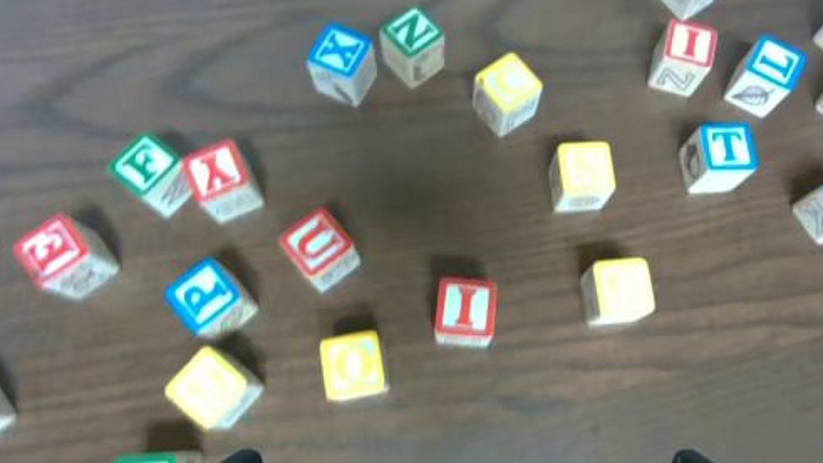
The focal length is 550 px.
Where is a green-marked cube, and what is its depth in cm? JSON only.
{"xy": [411, 36], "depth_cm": 32.6}
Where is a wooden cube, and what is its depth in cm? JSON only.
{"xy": [64, 255], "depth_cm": 28.5}
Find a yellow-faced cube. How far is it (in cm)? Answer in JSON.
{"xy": [351, 354], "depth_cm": 27.6}
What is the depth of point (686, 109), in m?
0.354
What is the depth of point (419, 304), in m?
0.316
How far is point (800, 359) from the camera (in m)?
0.315
